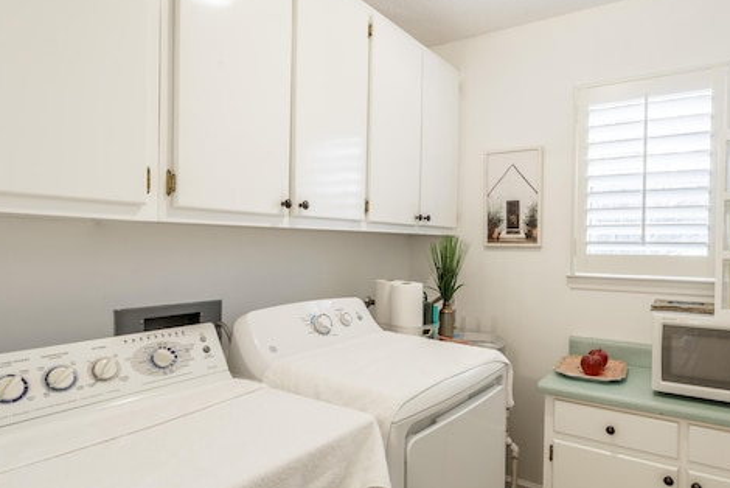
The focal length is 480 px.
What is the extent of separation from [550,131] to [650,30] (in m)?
0.62

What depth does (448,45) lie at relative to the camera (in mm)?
2851

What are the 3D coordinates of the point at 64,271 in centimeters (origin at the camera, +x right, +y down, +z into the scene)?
(-86, 8, 147)

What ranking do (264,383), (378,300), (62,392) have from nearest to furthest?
(62,392) < (264,383) < (378,300)

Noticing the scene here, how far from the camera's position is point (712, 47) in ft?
6.68

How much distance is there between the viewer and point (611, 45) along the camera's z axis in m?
2.29

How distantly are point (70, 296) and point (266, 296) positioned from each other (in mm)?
715

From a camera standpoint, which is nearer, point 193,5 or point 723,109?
point 193,5

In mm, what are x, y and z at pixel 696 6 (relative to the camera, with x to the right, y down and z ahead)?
(1488, -1060, 2076)

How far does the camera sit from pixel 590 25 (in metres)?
2.35

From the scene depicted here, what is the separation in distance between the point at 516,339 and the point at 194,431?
189 cm

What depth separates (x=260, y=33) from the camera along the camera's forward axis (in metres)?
1.53

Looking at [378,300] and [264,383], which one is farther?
[378,300]

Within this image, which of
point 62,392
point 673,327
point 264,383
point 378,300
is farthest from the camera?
point 378,300

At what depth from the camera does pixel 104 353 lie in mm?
1268

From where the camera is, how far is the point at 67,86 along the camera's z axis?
1129 millimetres

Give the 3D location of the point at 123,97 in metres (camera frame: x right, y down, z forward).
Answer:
(-0.58, -0.35, 1.22)

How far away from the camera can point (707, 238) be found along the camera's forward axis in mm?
1993

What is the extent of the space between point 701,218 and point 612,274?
45cm

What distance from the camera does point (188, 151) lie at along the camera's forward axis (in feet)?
4.43

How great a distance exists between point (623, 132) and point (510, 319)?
1.10 metres

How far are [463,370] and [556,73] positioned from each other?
1743 millimetres

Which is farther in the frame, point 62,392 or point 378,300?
point 378,300
